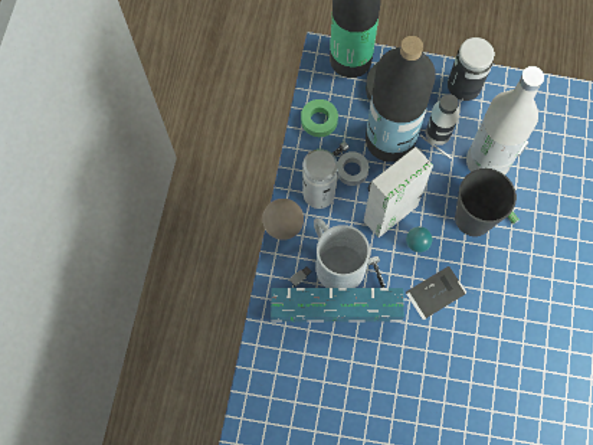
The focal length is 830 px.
- measured depth of the box seen at (336, 304): 1.29 meters
- the card seen at (436, 293) observed depth: 1.34 meters
- nearer of the spot at pixel (501, 166) and the spot at pixel (246, 261): the spot at pixel (501, 166)
- the box seen at (336, 304) ↔ the card seen at (436, 293) distance: 0.17 meters
- sensor-to-bottle seen at (354, 18) distance: 1.28 meters
- the spot at pixel (338, 239) distance from lens: 1.33 meters
- measured depth of the spot at pixel (408, 212): 1.37 meters
- camera depth of the spot at pixel (465, 385): 1.29 meters
